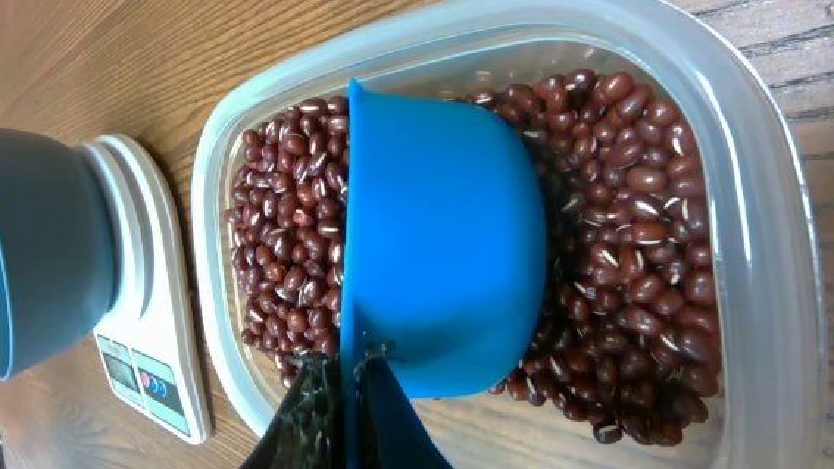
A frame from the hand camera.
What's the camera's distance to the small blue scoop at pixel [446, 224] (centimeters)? ~9.8 cm.
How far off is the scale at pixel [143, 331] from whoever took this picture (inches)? ~13.4 in.
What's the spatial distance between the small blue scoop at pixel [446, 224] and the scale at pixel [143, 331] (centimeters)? ~31.1 cm.
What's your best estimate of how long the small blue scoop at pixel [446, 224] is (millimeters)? ~67 mm.
